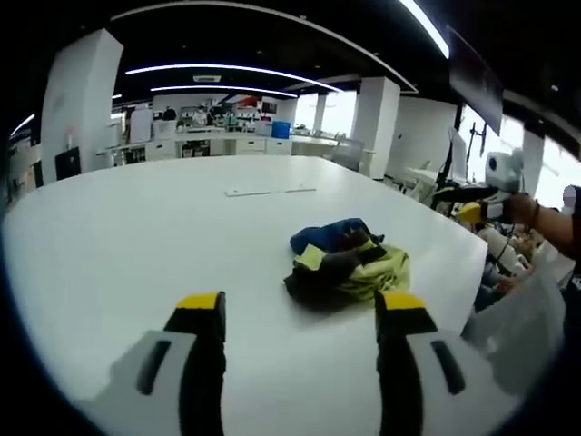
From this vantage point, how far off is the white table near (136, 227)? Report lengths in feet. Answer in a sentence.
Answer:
I'd say 1.0 ft.
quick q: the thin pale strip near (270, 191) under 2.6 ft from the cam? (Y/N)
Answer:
Y.
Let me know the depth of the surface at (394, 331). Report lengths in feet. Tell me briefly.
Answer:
0.2 ft, roughly.
